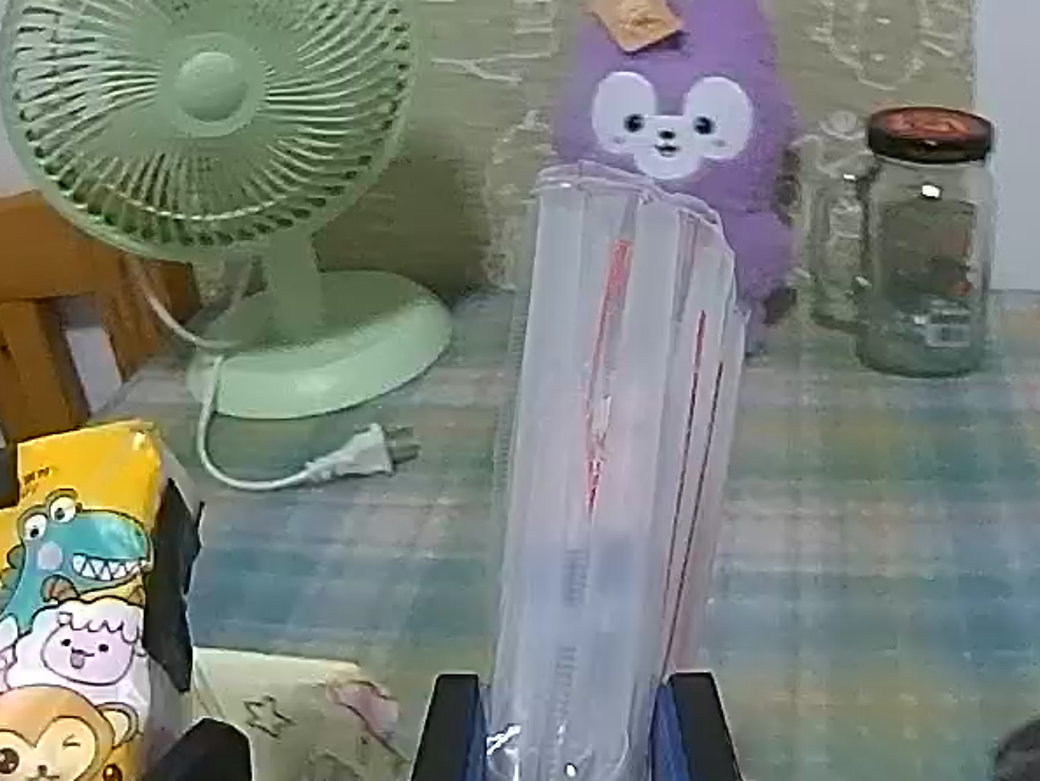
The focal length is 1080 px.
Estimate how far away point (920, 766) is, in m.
0.358
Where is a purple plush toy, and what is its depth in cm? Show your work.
Location: (688, 112)
Edges: (555, 150), (783, 153)
Size in the image = √((783 - 555)² + (153 - 150)²) = 228 px
Real size ≈ 13.2 cm
Distance from the camera = focal length · real size / size in the image = 1080 · 13.2 / 228 = 62.5 cm
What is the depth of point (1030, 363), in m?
0.593
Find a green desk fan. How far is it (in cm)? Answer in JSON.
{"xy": [203, 56], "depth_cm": 46.6}
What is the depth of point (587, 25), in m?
0.612
